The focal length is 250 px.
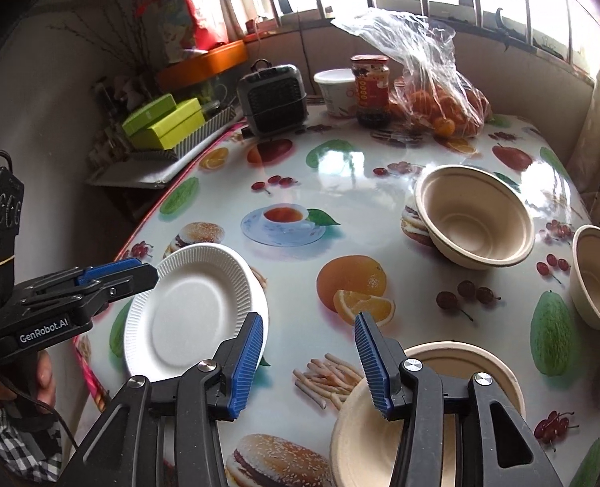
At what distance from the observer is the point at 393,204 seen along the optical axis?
272 mm

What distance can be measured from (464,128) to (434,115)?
57mm

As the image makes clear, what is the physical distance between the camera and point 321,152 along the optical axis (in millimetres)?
374

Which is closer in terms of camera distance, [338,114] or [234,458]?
[234,458]

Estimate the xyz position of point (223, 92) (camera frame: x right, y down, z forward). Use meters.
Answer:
(-0.231, -0.459, 0.616)

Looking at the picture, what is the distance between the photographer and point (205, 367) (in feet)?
0.242

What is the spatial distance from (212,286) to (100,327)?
223mm

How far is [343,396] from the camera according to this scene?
0.161 metres

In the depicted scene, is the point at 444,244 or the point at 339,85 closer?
the point at 444,244

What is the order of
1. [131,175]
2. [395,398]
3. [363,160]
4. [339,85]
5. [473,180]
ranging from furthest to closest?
[131,175] → [339,85] → [363,160] → [473,180] → [395,398]

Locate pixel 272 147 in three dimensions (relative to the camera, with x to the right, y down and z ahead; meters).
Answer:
(-0.051, -0.175, 0.422)

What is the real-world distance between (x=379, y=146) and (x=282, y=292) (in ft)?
0.903

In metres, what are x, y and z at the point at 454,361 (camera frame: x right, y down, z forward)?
(0.101, 0.076, 0.125)

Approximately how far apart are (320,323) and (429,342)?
0.312ft

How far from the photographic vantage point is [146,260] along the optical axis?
314mm

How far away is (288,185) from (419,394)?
310 mm

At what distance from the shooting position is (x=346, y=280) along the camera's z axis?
225 millimetres

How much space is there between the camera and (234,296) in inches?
8.51

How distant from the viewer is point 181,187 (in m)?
0.410

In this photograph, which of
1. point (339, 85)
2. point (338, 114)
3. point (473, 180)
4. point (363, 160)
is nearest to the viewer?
point (473, 180)

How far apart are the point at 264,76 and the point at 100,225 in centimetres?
101.3

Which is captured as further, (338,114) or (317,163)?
(338,114)

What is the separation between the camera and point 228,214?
12.90 inches
